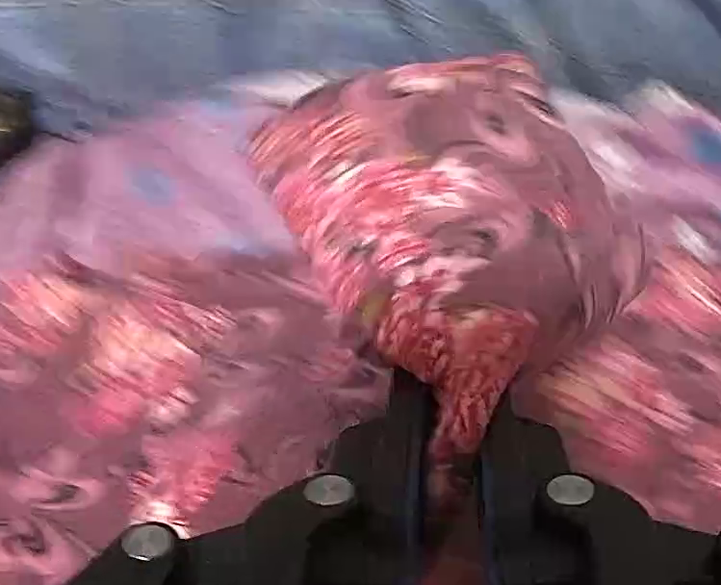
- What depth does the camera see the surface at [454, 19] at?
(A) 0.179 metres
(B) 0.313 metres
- B
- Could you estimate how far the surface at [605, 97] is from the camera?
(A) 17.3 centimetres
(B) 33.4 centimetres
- B
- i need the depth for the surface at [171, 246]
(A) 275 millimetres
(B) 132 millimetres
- A
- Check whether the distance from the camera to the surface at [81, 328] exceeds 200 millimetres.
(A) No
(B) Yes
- B
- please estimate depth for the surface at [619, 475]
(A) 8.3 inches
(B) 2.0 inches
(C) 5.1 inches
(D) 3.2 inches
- A
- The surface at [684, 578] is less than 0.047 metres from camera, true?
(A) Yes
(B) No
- B
